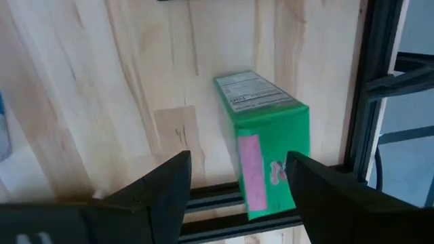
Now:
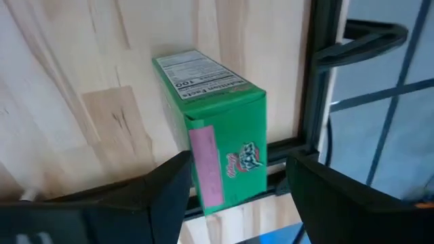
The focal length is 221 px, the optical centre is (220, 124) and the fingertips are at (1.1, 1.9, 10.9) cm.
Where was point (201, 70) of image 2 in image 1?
[254, 88]
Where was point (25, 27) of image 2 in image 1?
[124, 59]
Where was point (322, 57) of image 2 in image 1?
[372, 87]
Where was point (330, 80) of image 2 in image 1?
[381, 110]
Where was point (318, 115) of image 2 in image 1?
[367, 144]
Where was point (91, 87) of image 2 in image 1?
[163, 106]
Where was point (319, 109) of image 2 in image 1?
[367, 138]
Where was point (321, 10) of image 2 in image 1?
[373, 44]
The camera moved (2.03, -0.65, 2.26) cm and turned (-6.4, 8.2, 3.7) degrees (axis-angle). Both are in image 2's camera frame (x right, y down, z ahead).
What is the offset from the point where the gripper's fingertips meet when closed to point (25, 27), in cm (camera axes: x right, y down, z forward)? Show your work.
Same point in image 1: (124, 59)
Lens distortion: small
Corrected for the turn = (124, 59) rotated by (6.4, -8.2, -3.7) degrees = (73, 33)
Shift in x = 73 - 25 = 48 px
Pixels from centre = 73 - 220 = -147 px
Depth = (focal length · move right - pixels from centre · move ahead) / shift = (221 · 2.03 - (-147) · 2.26) / 48 = (448.63 - (-332.22)) / 48 = 780.85 / 48 = 16.3 cm
Right of the camera ≈ -14.6 cm
Down from the camera ≈ -7.2 cm
Offset = (right, down, depth) - fingertips = (-14.6, -7.2, 16.3) - (1.1, 1.9, 10.9) = (-15.7, -9.1, 5.4) cm
Would the fingertips close on that exact spot? no
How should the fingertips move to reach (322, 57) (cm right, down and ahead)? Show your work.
Same point in image 1: (372, 87)
Lens distortion: small
Corrected for the turn = (372, 87) rotated by (6.4, -8.2, -3.7) degrees = (329, 57)
Shift in x = 329 - 322 = 7 px, too small to triangulate
Depth by eye ≈ 22.4 cm
Right of the camera ≈ 10.5 cm
Down from the camera ≈ -6.8 cm
Offset = (right, down, depth) - fingertips = (10.5, -6.8, 22.4) - (1.1, 1.9, 10.9) = (9.4, -8.7, 11.5) cm
Would the fingertips close on that exact spot? no
